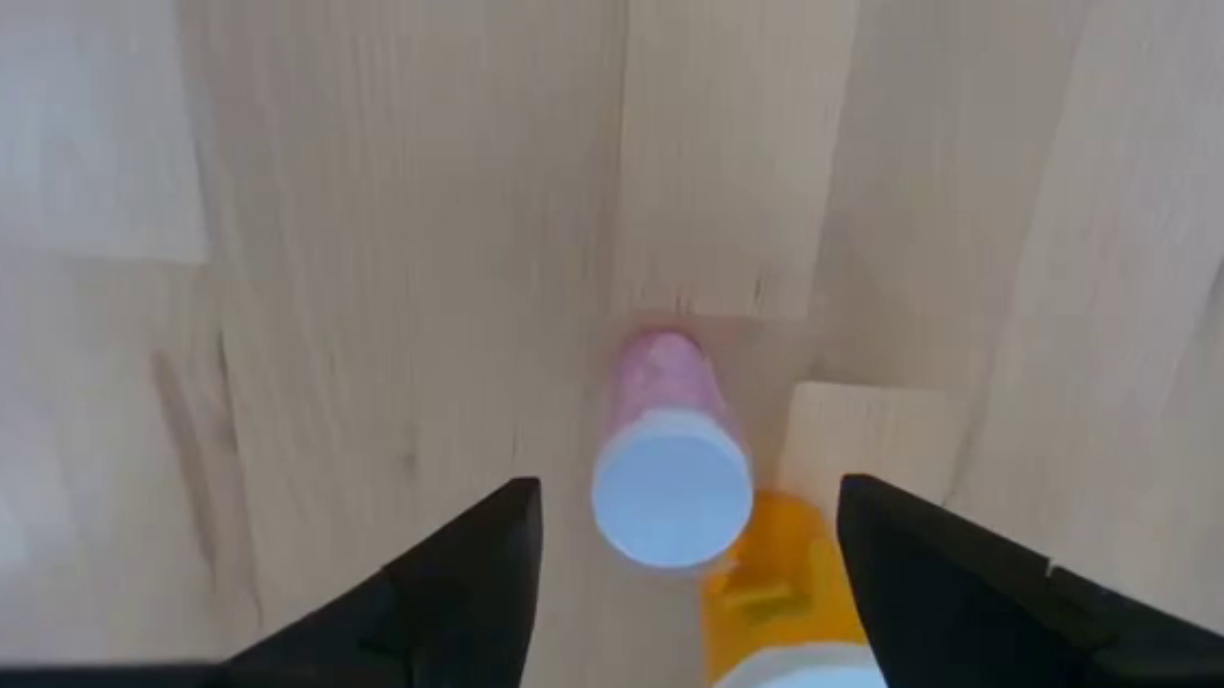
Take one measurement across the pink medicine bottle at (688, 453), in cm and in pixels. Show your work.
True size ≈ 2.3 cm
Edges: (603, 439), (749, 463)
Size in pixels = √((749 - 603)² + (463 - 439)²) = 148 px
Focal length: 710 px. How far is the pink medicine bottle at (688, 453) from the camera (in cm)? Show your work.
Distance from the camera = focal length · true size / size in pixels = 710 · 2.3 / 148 = 11.0 cm
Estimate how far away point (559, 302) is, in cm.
16.6
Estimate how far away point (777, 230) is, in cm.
15.9
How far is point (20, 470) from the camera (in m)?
0.187
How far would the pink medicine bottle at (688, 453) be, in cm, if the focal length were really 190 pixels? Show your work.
Distance from the camera = focal length · true size / size in pixels = 190 · 2.3 / 148 = 3.0 cm
